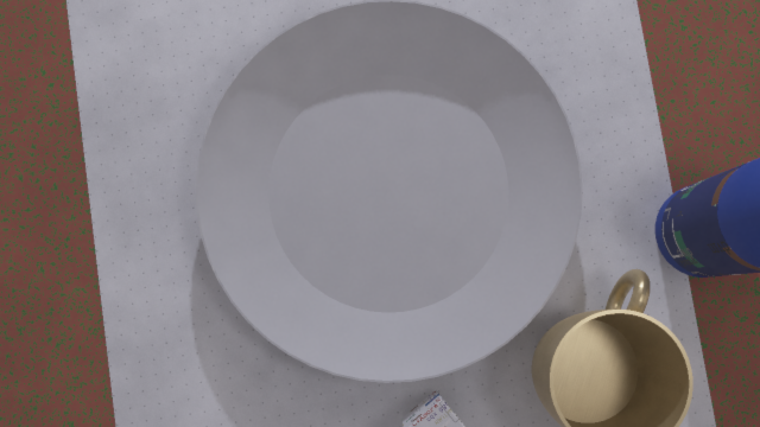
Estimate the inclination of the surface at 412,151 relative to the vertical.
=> 90 degrees
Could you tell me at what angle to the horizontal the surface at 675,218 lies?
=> 90 degrees
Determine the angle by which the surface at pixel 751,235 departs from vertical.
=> 26 degrees
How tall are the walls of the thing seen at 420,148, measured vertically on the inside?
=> 2.7 centimetres
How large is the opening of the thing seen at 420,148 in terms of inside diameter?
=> 25.4 centimetres
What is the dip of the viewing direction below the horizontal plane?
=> 84 degrees
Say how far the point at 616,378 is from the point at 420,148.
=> 20.6 centimetres
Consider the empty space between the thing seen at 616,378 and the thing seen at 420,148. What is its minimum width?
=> 1.3 centimetres
